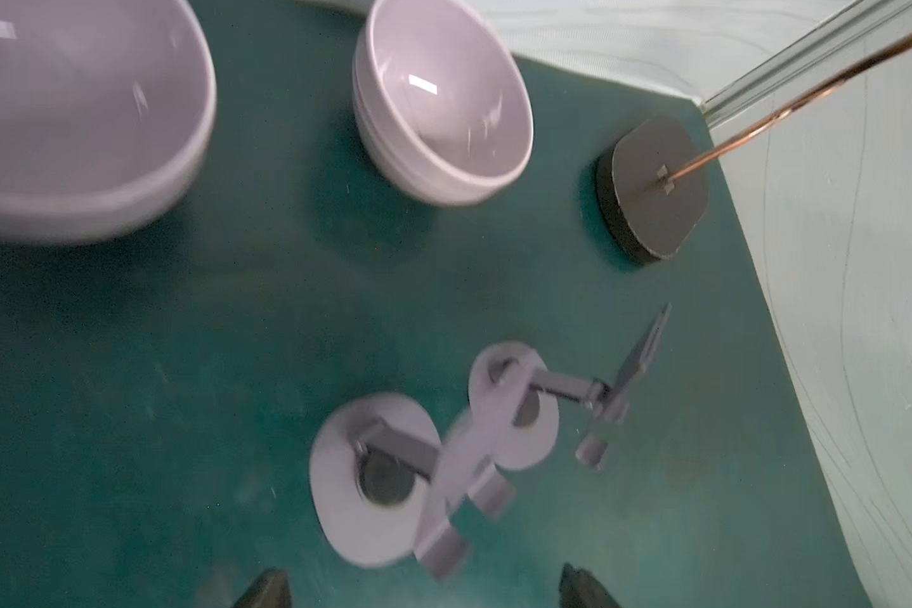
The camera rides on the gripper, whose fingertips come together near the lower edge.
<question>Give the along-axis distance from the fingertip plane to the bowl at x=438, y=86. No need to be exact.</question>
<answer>0.28 meters</answer>
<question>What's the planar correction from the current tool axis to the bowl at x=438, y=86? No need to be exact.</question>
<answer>0.01 meters right, 0.11 meters up</answer>
